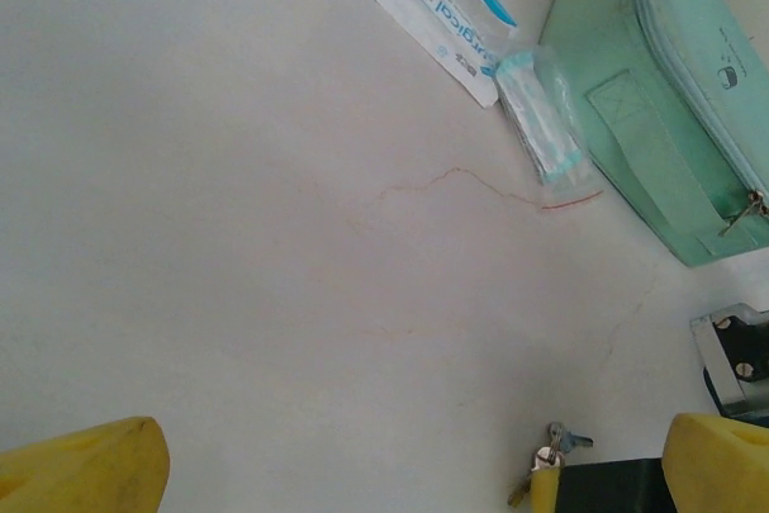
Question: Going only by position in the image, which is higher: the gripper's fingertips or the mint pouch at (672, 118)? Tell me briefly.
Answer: In the image, the mint pouch at (672, 118) appears higher than the gripper's fingertips.

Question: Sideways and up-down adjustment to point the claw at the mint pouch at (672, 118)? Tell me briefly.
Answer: 17.8 cm right and 1.1 cm up to line up with the mint pouch at (672, 118).

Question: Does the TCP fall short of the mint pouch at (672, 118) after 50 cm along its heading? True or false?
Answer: false

